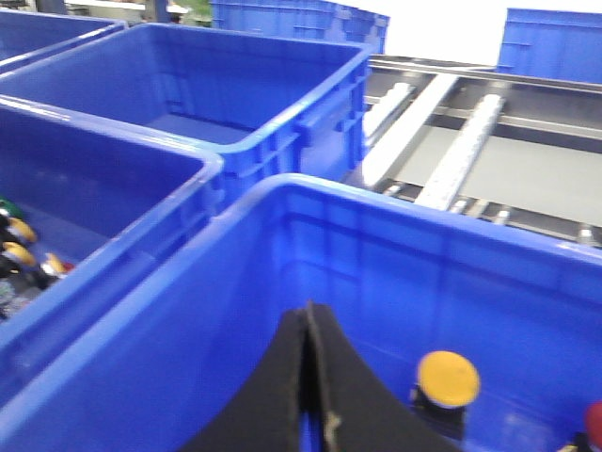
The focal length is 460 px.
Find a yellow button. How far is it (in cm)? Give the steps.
Location: (448, 377)
Edges: (418, 379), (479, 379)
Span in the image = 479 - 418 = 61 px
Real span ~ 3.7 cm
Distance = focal length * real span / span in the image = 460 * 3.7 / 61 = 27.9 cm
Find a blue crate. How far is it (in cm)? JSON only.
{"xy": [32, 37], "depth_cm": 72.3}
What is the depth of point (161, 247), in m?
0.332
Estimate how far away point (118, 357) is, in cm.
25.6
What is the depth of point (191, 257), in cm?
29.0
